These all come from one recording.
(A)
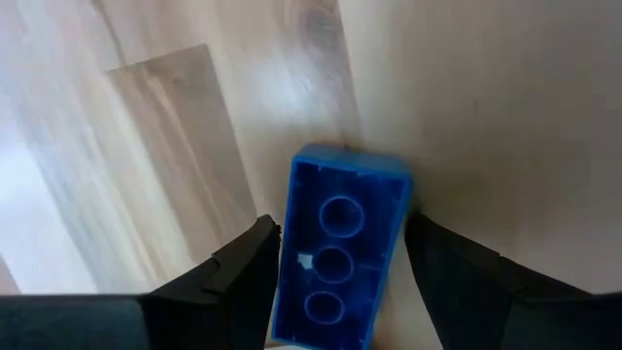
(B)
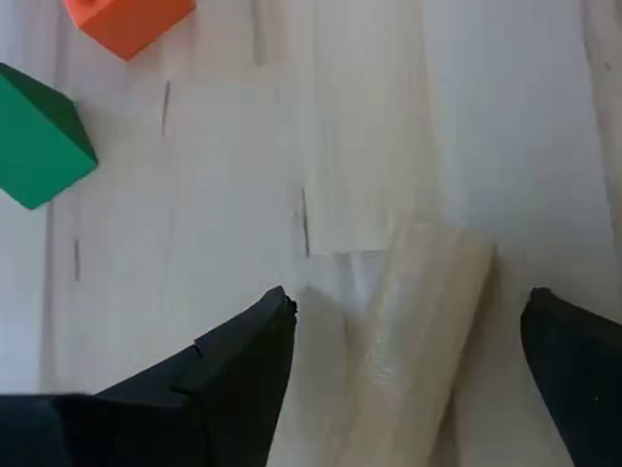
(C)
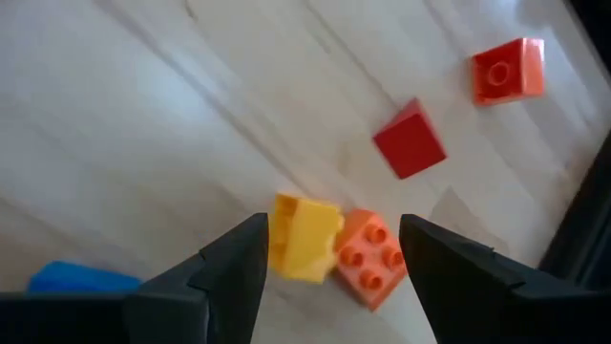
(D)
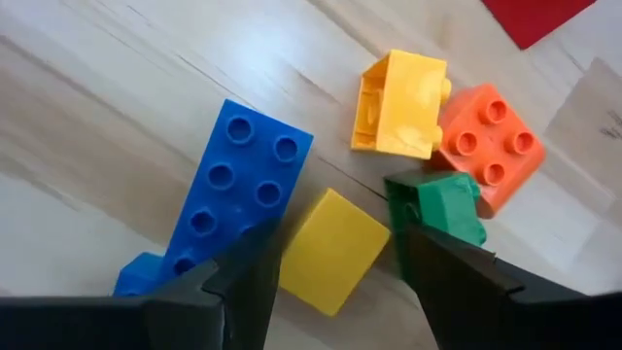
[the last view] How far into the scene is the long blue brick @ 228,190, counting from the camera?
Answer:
10.4 cm
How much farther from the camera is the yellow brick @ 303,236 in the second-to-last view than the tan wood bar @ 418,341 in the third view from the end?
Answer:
2.8 cm
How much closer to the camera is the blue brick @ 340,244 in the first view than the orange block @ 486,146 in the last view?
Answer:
2.2 cm
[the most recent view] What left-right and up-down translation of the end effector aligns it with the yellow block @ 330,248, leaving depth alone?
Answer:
0.6 cm to the left; 0.7 cm down
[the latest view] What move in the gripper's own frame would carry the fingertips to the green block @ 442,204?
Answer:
3.2 cm to the right; 1.0 cm up; 0.0 cm forward
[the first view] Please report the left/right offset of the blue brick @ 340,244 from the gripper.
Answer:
0.2 cm to the left
